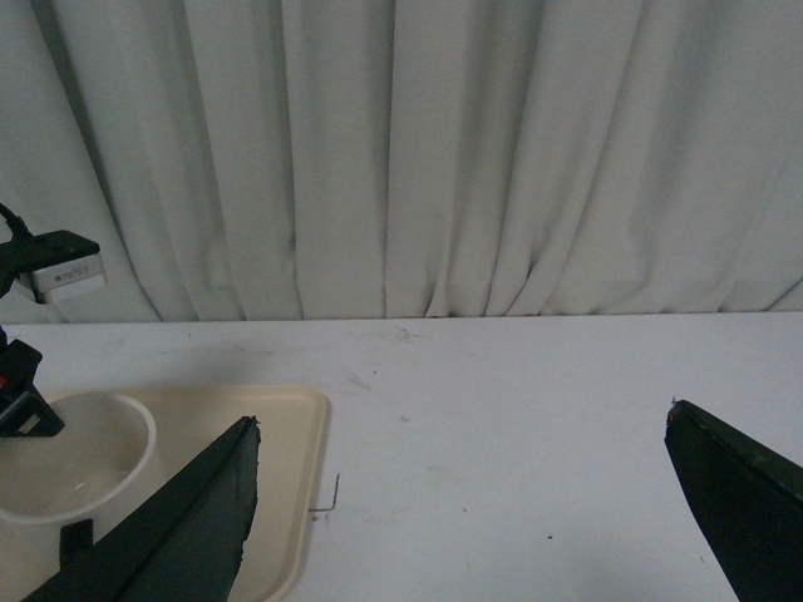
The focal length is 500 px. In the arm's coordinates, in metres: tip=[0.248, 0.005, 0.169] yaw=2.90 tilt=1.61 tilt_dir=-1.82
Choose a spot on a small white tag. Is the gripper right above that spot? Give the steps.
Small white tag: pixel (63, 277)
Going straight down, the gripper lands: below the image
Gap right in the image ≈ -0.221 m
Gap up in the image ≈ 0.204 m
Image right, in the arm's axes = (cos(yaw), sin(yaw)) = (cos(2.90), sin(2.90)) = (-0.971, 0.239)
Image up, in the arm's axes = (-sin(yaw), cos(yaw)) = (-0.239, -0.971)
Move = gap right · image right + gap up · image up = -0.221 · (-0.971, 0.239) + 0.204 · (-0.239, -0.971) = (0.166, -0.251) m
Goal = tip + move = (0.248, 0.005) + (0.166, -0.251) = (0.414, -0.246) m
Distance to move = √(0.166² + (-0.251)²) = 0.301 m
Lined up (within 0.02 m)? 0.301 ≥ 0.02, so no
